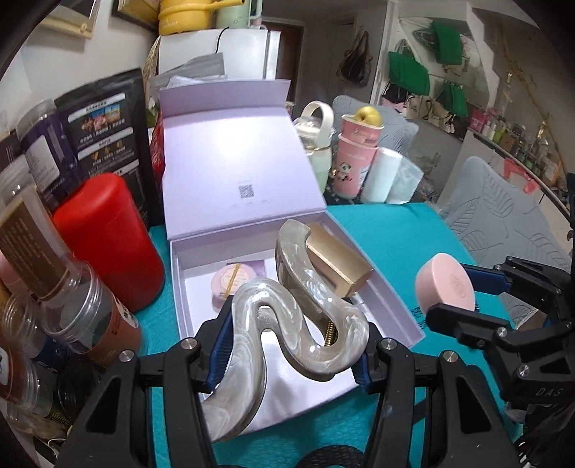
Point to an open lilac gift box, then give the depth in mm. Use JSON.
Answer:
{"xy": [392, 292], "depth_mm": 225}

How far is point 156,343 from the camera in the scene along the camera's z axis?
20.4 centimetres

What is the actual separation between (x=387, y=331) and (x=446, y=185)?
180.4cm

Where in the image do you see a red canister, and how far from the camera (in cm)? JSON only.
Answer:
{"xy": [108, 241], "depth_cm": 16.0}

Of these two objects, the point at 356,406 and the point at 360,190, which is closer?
the point at 356,406

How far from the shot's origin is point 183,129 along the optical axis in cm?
28.7

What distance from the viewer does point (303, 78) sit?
2837mm

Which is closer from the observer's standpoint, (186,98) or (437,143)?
(186,98)

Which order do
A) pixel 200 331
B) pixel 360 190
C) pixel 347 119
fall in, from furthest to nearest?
pixel 360 190 > pixel 347 119 > pixel 200 331

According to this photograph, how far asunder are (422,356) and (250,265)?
0.771 ft

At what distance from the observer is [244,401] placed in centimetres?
6.5

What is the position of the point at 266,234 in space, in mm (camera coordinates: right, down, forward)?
(-27, -13, 301)

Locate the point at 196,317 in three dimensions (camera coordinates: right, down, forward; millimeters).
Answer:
(-105, 86, 235)

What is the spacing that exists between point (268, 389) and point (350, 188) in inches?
16.08

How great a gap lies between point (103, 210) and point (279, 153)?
0.257 meters

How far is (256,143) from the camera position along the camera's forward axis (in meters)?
0.314

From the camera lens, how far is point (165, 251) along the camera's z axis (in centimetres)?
29.8

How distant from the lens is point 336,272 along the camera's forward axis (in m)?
0.230

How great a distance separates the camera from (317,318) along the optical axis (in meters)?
0.102
